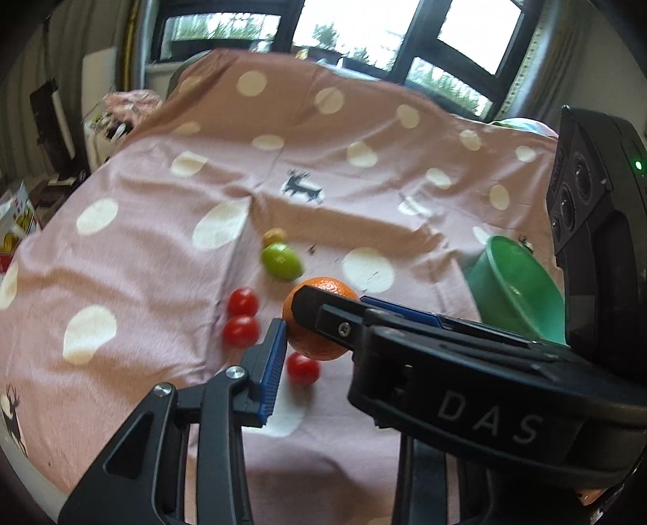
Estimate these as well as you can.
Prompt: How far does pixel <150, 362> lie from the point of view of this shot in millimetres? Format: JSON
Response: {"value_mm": 137}

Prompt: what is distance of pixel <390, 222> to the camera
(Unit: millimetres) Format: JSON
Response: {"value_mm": 328}

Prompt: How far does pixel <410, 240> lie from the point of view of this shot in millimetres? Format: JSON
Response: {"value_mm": 333}

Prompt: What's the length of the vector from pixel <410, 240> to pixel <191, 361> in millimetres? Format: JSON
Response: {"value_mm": 302}

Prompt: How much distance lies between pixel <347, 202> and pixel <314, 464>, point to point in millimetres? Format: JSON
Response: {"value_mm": 350}

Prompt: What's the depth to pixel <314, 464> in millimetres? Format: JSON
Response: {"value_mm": 120}

